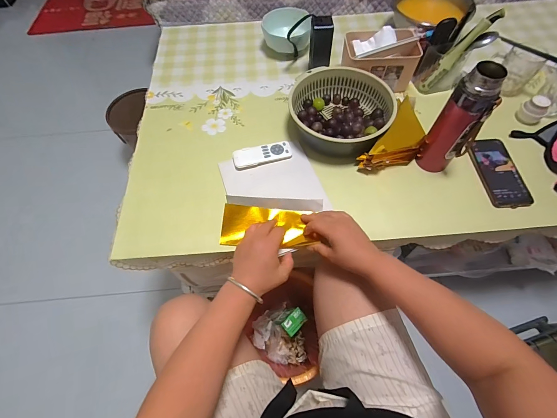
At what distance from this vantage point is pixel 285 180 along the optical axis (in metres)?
0.588

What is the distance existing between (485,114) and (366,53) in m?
0.334

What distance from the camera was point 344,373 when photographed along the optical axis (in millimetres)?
469

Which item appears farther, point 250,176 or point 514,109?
point 514,109

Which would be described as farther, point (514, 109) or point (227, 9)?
point (227, 9)

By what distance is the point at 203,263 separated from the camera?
56.9cm

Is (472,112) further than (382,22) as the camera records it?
No

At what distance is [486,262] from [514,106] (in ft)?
1.637

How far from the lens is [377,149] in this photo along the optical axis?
21.84 inches

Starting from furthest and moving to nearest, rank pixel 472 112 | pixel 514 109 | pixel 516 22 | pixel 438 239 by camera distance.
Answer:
pixel 516 22, pixel 514 109, pixel 438 239, pixel 472 112

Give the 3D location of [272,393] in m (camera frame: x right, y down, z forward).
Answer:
(-0.010, 0.320, 0.493)

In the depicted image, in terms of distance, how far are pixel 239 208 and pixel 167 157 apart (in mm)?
239

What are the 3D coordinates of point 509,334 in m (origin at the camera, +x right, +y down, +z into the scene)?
(0.282, 0.153, 0.340)

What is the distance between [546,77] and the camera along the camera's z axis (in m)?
0.651

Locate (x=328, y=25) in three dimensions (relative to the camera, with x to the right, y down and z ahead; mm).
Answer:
(115, -425, 649)

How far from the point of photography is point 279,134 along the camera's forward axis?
66.5 centimetres

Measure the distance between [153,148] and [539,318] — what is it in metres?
1.258

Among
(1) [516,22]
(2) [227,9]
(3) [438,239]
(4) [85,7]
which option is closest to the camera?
(3) [438,239]

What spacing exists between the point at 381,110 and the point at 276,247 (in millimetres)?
405

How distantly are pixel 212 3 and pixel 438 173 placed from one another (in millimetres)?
1197

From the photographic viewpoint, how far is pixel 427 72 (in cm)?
68.2

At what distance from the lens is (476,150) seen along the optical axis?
23.81 inches

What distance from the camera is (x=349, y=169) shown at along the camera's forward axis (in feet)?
1.998
